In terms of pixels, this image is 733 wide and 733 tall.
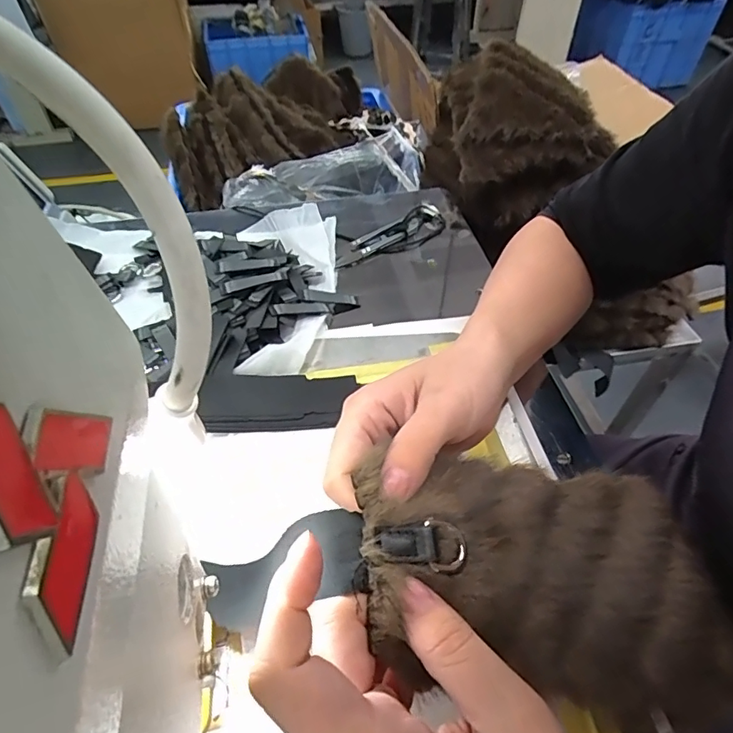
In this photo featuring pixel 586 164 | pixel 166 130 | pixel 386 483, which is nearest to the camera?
pixel 386 483

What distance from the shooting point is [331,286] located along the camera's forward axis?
0.403 m

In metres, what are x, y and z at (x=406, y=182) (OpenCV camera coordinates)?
(0.047, -0.214, 0.565)

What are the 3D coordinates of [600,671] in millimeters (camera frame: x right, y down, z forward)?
(96, 125, 200)

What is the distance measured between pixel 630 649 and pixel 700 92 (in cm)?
27.4

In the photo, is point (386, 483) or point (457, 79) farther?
point (457, 79)

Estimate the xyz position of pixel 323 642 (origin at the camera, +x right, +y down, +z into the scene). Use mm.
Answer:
(-14, 88, 154)

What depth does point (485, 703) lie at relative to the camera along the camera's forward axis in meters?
0.137

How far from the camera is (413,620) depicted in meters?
0.157

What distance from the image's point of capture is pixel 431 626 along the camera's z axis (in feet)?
0.504

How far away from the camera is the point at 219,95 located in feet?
2.254

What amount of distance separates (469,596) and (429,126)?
1.985 feet

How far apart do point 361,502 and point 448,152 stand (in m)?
0.459

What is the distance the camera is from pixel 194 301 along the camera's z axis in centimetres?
11.4

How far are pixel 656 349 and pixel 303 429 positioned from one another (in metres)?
0.650

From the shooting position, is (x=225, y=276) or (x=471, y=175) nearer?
(x=225, y=276)

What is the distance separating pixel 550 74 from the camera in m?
0.520

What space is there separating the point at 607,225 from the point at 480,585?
257 mm

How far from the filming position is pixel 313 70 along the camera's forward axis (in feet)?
2.389

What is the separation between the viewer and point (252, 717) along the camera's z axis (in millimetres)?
217

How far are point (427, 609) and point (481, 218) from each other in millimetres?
440

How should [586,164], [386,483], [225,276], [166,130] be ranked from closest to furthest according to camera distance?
[386,483] → [225,276] → [586,164] → [166,130]
